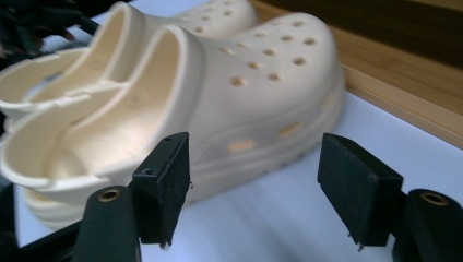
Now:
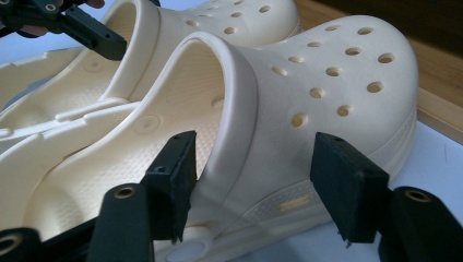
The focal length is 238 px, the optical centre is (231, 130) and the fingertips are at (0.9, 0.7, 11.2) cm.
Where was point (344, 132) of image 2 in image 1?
[274, 92]
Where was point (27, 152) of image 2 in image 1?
[45, 118]
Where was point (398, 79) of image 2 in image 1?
[318, 55]
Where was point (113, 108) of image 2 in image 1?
[109, 87]
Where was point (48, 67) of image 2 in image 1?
[61, 64]
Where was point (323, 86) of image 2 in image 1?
[260, 61]
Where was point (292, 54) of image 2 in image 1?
[240, 41]
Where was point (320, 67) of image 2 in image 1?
[260, 49]
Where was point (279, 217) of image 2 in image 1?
[230, 158]
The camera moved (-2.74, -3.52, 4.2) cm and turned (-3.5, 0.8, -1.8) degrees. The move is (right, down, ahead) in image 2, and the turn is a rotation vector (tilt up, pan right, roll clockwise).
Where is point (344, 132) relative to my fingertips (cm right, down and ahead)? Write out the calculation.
Same point in image 1: (274, 92)
Lens distortion: small
Corrected for the turn = (274, 92) rotated by (3.5, -0.8, 1.8) degrees = (272, 78)
Parallax in x = 272 − 344 = -72 px
Pixels from centre = 272 − 231 = 41 px
Depth = (focal length × move right − pixels from centre × move ahead) ÷ parallax = (238 × (-2.74) − 41 × 4.2) ÷ (-72) = (-652.12 − 172.2) ÷ (-72) = -824.32 ÷ (-72) = 11.4 cm
Right of the camera = (x − centre x) × depth ÷ focal length = (344 − 231) × 11.4 ÷ 238 = 5.4 cm
Down from the camera = (y − centre y) × depth ÷ focal length = (132 − 130) × 11.4 ÷ 238 = 0.1 cm
Offset = (right, down, depth) − fingertips = (5.4, 0.1, 11.4) − (0.9, 0.7, 11.2) = (4.5, -0.6, 0.2) cm
Would the fingertips close on that exact spot? maybe
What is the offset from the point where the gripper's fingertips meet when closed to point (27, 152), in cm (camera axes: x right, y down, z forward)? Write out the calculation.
Same point in image 1: (45, 118)
Lens distortion: small
Corrected for the turn = (45, 118) rotated by (3.5, -0.8, 1.8) degrees = (39, 97)
Parallax in y = 97 − 152 = -55 px
Pixels from centre = 97 − 130 = -33 px
Depth = (focal length × move down − pixels from centre × move ahead) ÷ parallax = (238 × (-3.52) − (-33) × 4.2) ÷ (-55) = (-837.76 − (-138.6)) ÷ (-55) = -699.16 ÷ (-55) = 12.7 cm
Right of the camera = (x − centre x) × depth ÷ focal length = (27 − 231) × 12.7 ÷ 238 = -10.9 cm
Down from the camera = (y − centre y) × depth ÷ focal length = (152 − 130) × 12.7 ÷ 238 = 1.2 cm
Offset = (right, down, depth) − fingertips = (-10.9, 1.2, 12.7) − (0.9, 0.7, 11.2) = (-11.8, 0.5, 1.5) cm
Would the fingertips close on that exact spot? no
